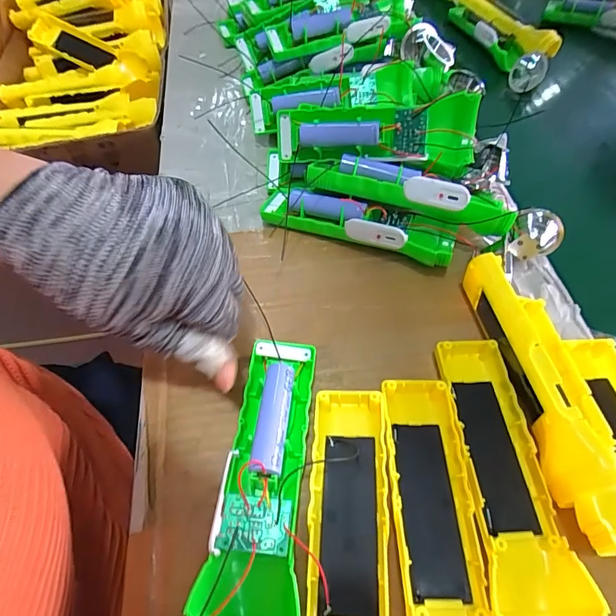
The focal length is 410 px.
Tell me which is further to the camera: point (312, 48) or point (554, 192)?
point (554, 192)

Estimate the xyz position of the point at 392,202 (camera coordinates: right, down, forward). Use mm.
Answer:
(68, -85, 326)

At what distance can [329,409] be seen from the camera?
0.873 feet

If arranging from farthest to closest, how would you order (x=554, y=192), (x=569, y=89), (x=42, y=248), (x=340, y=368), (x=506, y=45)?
(x=554, y=192), (x=569, y=89), (x=506, y=45), (x=340, y=368), (x=42, y=248)

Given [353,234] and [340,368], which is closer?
[340,368]

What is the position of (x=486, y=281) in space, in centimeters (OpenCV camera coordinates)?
(12.5, -1.8, 28.4)

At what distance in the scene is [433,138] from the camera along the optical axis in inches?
12.67

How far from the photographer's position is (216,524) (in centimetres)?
20.7

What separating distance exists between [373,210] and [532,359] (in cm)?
16.3

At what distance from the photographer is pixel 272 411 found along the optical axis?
0.774 feet

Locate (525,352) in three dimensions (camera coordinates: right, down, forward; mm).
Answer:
(135, 28, 252)

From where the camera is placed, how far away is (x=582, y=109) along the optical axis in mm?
647

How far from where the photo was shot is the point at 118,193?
0.201 meters

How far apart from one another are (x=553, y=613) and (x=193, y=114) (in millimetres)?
493

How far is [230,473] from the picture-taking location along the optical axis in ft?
0.730

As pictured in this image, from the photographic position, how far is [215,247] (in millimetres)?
207

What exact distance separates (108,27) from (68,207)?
54.4 cm

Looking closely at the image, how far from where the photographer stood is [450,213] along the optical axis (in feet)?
1.037

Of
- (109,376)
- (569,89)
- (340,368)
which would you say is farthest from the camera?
(569,89)

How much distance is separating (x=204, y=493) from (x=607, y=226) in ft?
2.904

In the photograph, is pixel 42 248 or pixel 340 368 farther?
pixel 340 368

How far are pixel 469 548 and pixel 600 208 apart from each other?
79.4 centimetres

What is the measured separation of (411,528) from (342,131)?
35.5 centimetres
